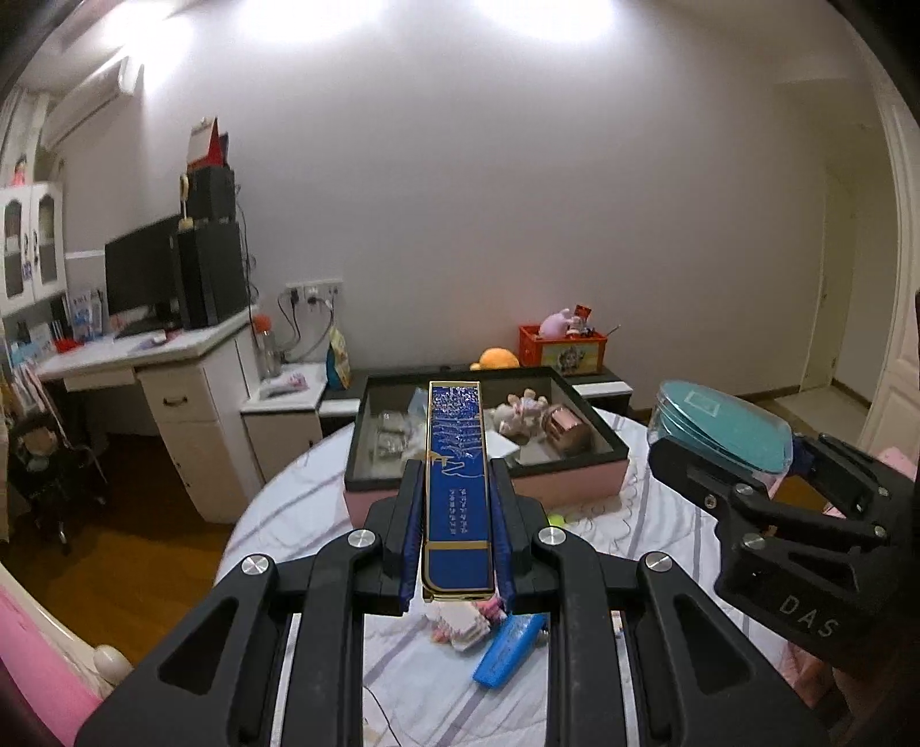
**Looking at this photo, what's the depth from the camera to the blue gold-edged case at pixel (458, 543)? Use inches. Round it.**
4in

